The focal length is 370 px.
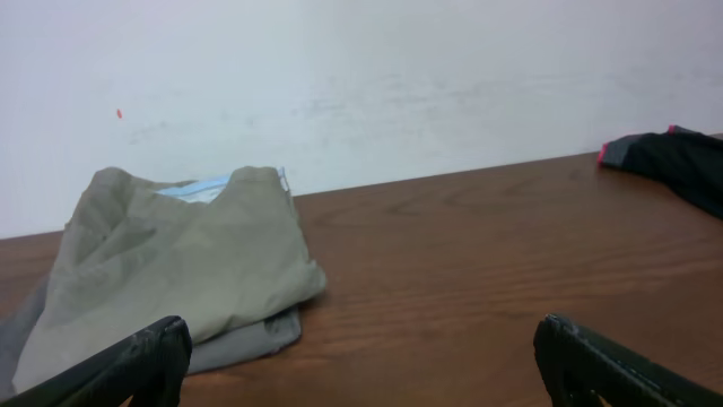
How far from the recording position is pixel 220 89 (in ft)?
1.74

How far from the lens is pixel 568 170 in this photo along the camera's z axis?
66.0 centimetres

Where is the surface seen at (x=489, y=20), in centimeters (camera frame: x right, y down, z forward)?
(19.7, -28.7, 57.2)

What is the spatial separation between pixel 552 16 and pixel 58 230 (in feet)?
2.81

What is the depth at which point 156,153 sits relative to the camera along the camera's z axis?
54.7 centimetres

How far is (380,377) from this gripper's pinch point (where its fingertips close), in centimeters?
23.9

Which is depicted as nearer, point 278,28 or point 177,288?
point 177,288

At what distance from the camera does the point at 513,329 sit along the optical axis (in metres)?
0.34

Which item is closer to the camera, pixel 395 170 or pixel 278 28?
pixel 278 28

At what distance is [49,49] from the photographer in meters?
0.47

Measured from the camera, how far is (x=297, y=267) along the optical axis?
12.92 inches

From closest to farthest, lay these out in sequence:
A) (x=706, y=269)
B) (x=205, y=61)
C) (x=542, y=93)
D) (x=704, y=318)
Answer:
(x=704, y=318) → (x=706, y=269) → (x=205, y=61) → (x=542, y=93)

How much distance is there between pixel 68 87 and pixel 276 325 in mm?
446

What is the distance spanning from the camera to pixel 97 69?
486mm

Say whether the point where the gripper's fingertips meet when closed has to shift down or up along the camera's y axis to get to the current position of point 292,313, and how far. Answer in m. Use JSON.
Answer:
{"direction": "down", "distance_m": 0.068}

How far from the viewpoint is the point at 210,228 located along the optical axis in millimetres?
379

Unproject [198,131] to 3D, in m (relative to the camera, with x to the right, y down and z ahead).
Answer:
(-0.249, -0.108, 0.547)

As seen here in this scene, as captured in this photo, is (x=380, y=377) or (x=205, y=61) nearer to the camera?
(x=380, y=377)

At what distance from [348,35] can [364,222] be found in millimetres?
275

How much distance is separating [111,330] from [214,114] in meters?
0.35

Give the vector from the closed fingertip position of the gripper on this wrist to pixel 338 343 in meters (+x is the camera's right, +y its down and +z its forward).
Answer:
(-0.023, 0.096, 0.245)

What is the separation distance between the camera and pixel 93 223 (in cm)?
38.7

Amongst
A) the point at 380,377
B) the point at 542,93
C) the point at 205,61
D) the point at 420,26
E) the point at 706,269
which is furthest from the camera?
the point at 542,93

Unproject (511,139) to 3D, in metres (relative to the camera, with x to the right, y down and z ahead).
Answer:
(0.269, -0.118, 0.672)

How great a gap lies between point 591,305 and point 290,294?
295 mm

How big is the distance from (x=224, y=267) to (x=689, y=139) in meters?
0.77

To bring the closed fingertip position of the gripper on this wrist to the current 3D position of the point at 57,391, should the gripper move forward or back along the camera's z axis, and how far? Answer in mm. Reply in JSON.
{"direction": "back", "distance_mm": 37}
